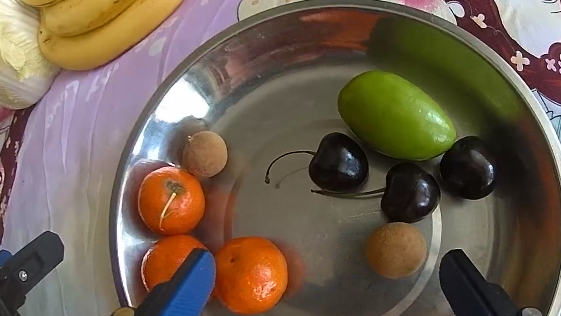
Suppose you tipped the photo onto its side so its top edge faced right. Which of the small brown longan seen at (394, 246) or the green fruit seen at (386, 109) would sit nearer the left edge?
(1) the green fruit
(2) the small brown longan
2
If the photo were a map with north at the top, would the green fruit seen at (386, 109) be south of the small brown longan seen at (394, 246)?
(1) yes
(2) no
2
To tow the small brown longan seen at (394, 246) further from the centre of the photo, which side of it should the rope be tied to, right or left?
(1) right
(2) left
1
